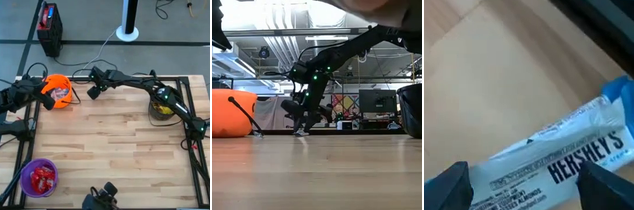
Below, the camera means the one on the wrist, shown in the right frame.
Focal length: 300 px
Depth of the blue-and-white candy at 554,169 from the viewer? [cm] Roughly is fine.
That's 11 cm.
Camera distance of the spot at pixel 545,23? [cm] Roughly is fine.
The depth is 14 cm.
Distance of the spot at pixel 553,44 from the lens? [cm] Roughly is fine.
13 cm or so.
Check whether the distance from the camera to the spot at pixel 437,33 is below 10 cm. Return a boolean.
False
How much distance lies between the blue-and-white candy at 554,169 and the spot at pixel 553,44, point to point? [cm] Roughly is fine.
Just about 5 cm.
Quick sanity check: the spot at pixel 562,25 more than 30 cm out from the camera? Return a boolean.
False
